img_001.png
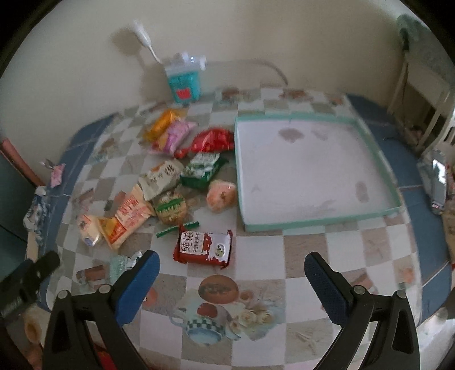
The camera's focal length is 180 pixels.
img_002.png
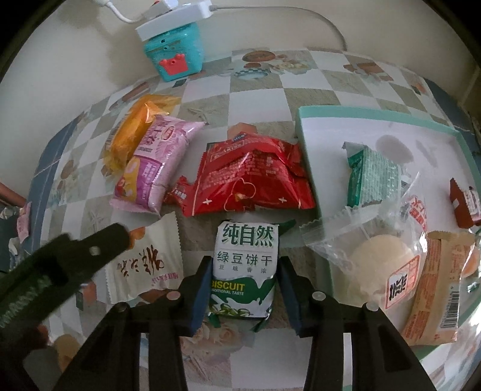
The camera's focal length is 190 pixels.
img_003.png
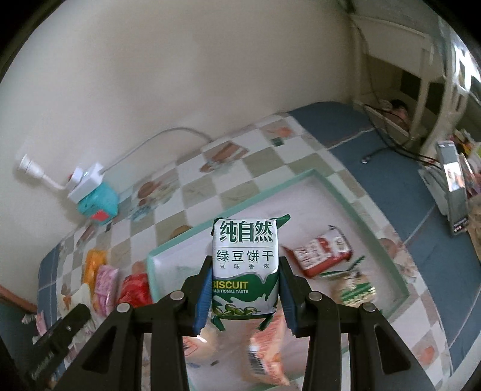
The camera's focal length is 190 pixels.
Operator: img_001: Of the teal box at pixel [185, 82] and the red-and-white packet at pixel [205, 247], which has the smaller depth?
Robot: The nearer one is the red-and-white packet.
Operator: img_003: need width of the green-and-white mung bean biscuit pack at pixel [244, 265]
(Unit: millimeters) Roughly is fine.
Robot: It measures about 38 millimeters.
